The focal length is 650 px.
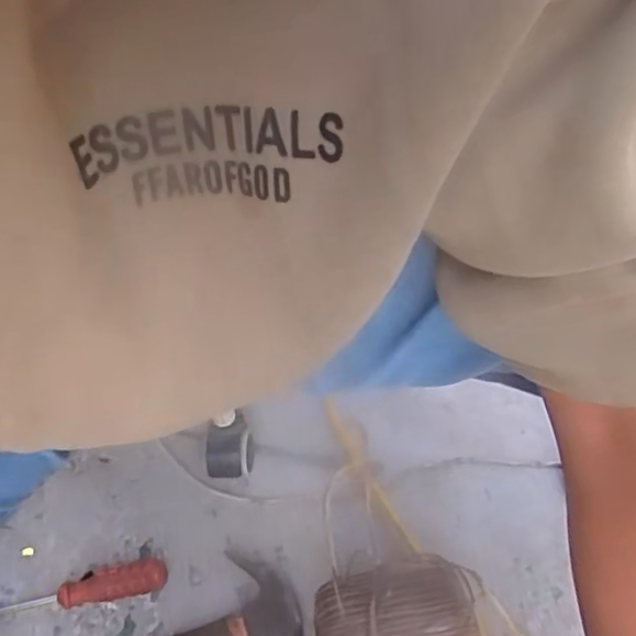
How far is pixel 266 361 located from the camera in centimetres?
23.3

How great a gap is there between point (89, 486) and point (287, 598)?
0.25m

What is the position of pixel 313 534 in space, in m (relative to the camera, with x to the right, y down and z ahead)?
(-0.004, 0.211, 0.657)

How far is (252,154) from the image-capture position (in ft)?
0.65

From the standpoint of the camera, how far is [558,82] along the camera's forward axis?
0.540 feet

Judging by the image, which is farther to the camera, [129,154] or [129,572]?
[129,572]

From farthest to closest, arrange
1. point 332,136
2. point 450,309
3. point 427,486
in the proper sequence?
point 427,486
point 450,309
point 332,136

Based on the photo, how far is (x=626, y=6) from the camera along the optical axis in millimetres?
154

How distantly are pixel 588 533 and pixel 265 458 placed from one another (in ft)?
1.53

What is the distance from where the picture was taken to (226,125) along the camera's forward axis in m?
0.20

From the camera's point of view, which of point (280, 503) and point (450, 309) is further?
point (280, 503)

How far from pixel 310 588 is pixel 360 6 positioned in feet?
1.86

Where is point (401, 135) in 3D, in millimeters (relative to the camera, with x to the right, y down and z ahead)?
(21, -47, 164)

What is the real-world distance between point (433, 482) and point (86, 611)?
348 millimetres

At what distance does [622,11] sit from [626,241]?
5.7 centimetres

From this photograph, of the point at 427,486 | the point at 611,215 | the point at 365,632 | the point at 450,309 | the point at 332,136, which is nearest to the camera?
the point at 611,215

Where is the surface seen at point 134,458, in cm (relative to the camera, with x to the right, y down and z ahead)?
(-19.7, 15.0, 72.3)

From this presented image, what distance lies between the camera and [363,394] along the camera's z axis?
73.3 cm

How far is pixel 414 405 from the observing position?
2.366 ft

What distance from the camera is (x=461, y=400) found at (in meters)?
0.73

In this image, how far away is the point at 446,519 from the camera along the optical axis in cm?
66.1

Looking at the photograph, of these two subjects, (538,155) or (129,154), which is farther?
(129,154)

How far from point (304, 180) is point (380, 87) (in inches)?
1.55
